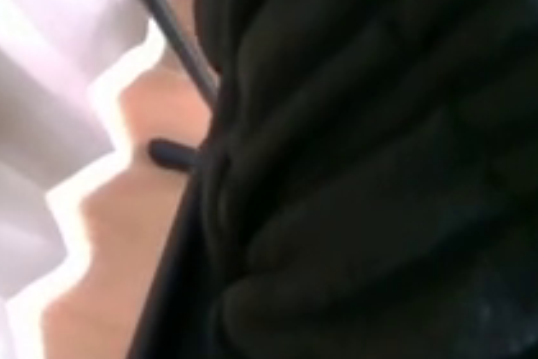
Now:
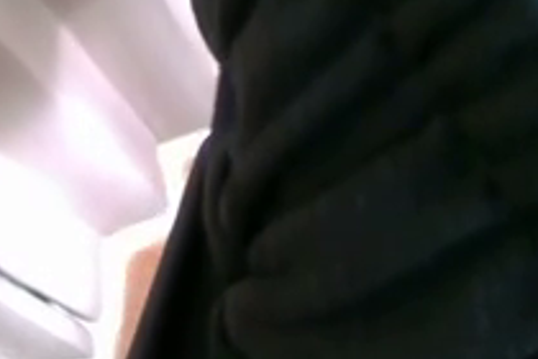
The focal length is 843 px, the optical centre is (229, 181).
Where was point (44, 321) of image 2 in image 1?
out of view
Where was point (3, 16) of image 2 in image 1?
out of view
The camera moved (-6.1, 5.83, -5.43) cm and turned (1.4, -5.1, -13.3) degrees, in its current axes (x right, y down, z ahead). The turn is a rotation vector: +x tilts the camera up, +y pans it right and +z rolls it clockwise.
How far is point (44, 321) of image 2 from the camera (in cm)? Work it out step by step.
Match in image 1: out of view, so can't triangulate
Estimated depth ≈ 123.8 cm
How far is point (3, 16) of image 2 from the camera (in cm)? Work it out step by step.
Match in image 1: out of view, so can't triangulate
Estimated depth ≈ 94.8 cm
